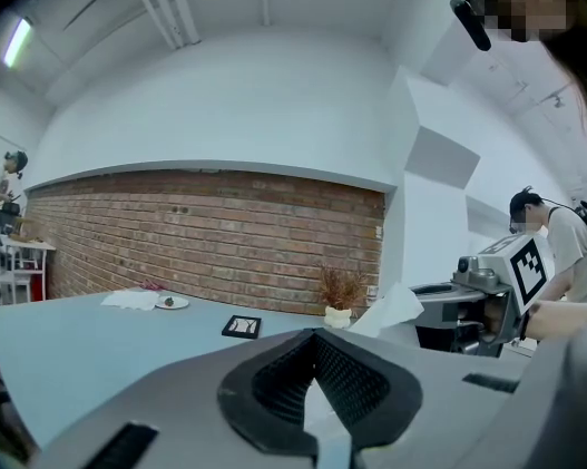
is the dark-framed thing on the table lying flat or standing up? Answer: it looks like it's lying flat on the table.
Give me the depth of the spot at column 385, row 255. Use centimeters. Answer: That's 76.4cm.
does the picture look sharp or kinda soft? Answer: it's a bit soft and grainy, with a wide-angle bend to it.
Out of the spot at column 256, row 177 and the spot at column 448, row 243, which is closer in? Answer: That would be the spot at column 448, row 243.
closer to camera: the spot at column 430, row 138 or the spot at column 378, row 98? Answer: The spot at column 430, row 138 is closer to the camera.
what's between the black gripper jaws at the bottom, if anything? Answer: there's something thin and whitish showing between the jaws, but it's hard to tell if they're gripping it.
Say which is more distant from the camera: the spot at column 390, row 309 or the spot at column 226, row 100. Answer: My answer is the spot at column 226, row 100.
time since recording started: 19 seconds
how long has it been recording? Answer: 19 seconds
